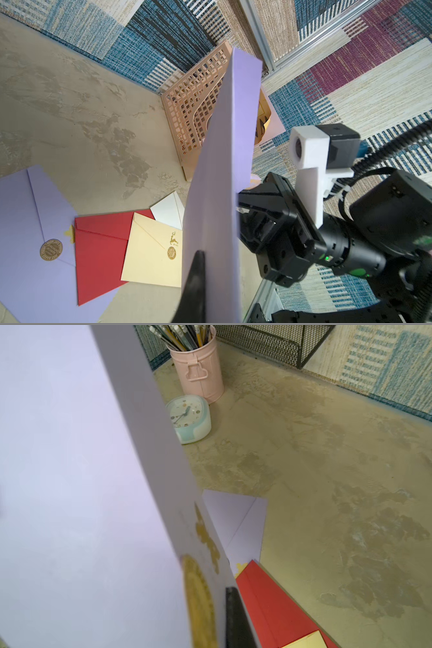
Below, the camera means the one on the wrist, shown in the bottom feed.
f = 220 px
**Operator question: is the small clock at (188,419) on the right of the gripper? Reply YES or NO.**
NO

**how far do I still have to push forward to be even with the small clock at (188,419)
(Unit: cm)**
36.2 cm

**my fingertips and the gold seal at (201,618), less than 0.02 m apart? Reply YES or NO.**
NO

